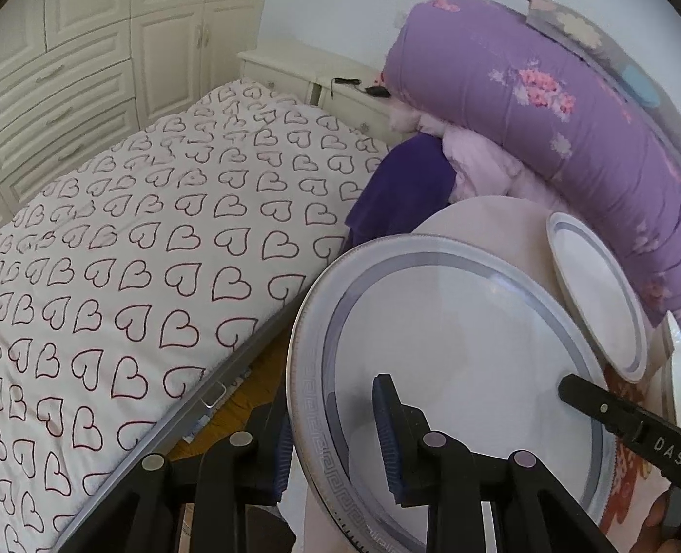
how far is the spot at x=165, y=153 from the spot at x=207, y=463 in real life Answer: 1.386 m
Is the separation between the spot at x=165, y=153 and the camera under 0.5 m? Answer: no
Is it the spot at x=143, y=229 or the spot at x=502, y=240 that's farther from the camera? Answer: the spot at x=143, y=229
